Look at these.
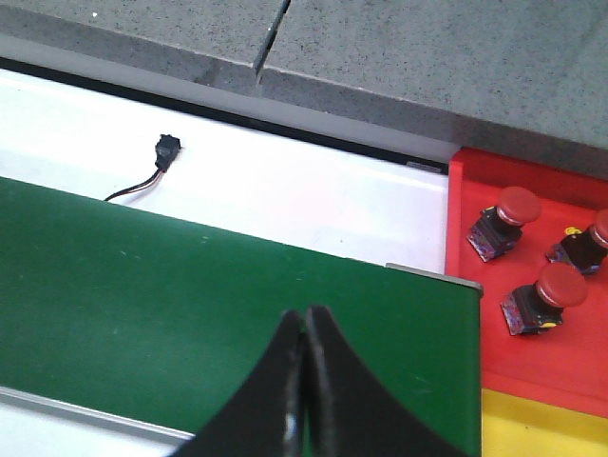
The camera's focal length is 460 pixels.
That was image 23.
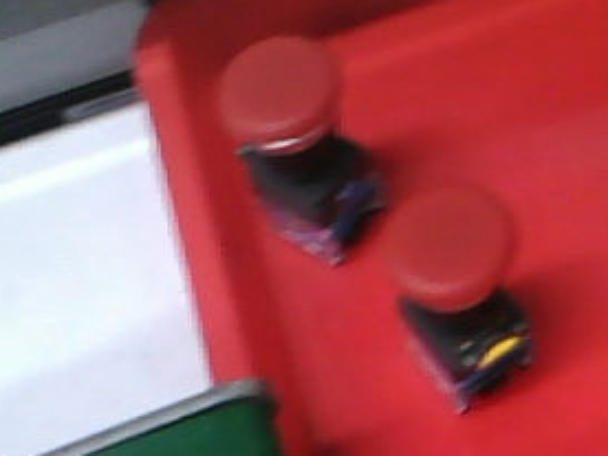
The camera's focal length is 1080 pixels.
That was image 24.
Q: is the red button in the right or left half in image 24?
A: Right.
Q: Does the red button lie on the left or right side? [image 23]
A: Right.
